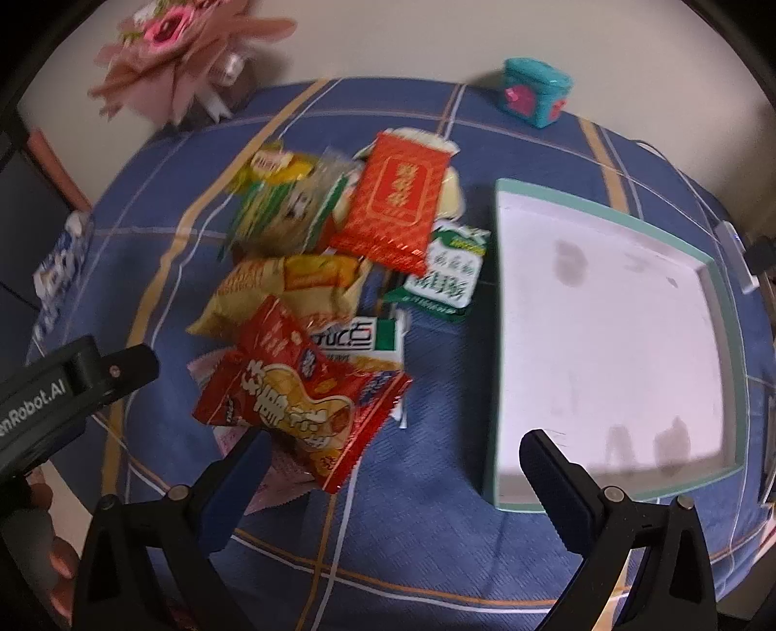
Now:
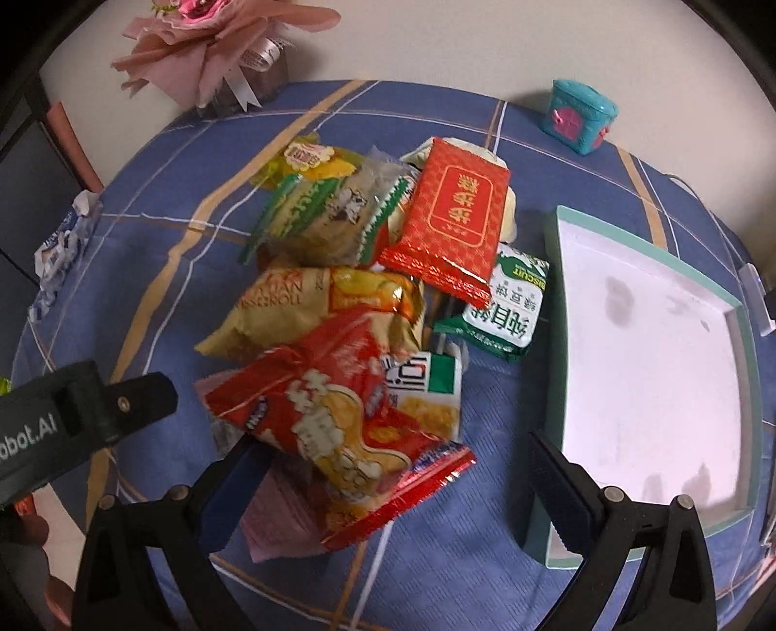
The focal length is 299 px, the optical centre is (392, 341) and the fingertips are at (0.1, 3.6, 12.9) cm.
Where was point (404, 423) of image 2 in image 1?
[343, 372]
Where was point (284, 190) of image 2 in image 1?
[249, 197]
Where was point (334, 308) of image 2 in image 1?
[288, 287]
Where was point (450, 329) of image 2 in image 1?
[398, 297]
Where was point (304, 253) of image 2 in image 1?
[266, 247]
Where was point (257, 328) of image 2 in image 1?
[232, 309]
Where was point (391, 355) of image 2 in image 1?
[338, 320]
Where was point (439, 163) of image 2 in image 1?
[380, 157]
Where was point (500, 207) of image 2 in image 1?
[437, 188]
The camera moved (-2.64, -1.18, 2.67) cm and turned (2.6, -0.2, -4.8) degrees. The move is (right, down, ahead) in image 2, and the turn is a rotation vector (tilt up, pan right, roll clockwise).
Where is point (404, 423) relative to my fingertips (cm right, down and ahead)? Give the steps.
In image 1: (343, 372)
Lens distortion: small
With the camera's turn undone = (343, 372) rotated by (-2.6, 0.2, 4.8) degrees = (341, 382)
Disparity in x = 341 - 404 = -63 px
Pixels from centre = 341 - 392 = -51 px
Depth = (focal length * move right - pixels from centre * move ahead) / disparity = (299 * (-2.64) - (-51) * 2.67) / (-63) = (-789.36 - (-136.17)) / (-63) = -653.19 / (-63) = 10.4 cm
Right of the camera = (x - centre x) * depth / focal length = (404 - 392) * 10.4 / 299 = 0.4 cm
Down from the camera = (y - centre y) * depth / focal length = (423 - 341) * 10.4 / 299 = 2.9 cm
Offset = (right, down, depth) - fingertips = (0.4, 2.9, 10.4) - (0.1, 3.6, 12.9) = (0.3, -0.7, -2.5) cm
Is that point where the fingertips would close? maybe
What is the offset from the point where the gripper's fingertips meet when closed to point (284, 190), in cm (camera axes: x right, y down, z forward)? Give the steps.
In image 1: (249, 197)
Lens distortion: too large to triangulate
Depth ~ 14.0 cm
Right of the camera ~ -5.9 cm
Down from the camera ~ -8.3 cm
Offset = (right, down, depth) - fingertips = (-5.9, -8.3, 14.0) - (0.1, 3.6, 12.9) = (-6.0, -11.9, 1.1) cm
Is that point where the fingertips would close? no
